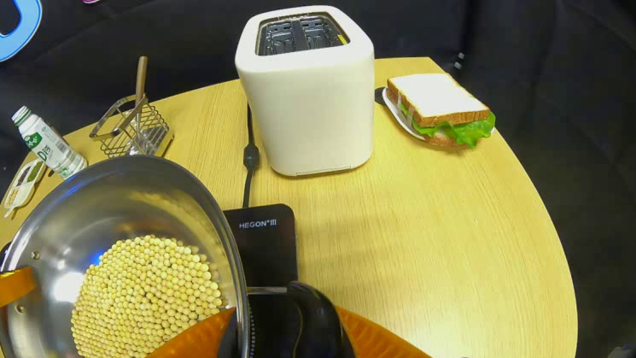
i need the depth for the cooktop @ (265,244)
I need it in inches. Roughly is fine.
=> The depth is 9 in.
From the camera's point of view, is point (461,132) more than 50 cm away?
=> No.
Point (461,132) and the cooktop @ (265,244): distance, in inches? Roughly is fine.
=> The distance is about 10 in.
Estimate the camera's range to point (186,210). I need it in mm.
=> It's 180 mm away.
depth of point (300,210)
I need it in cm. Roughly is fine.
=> Looks like 30 cm.
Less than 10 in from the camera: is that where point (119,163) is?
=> Yes.
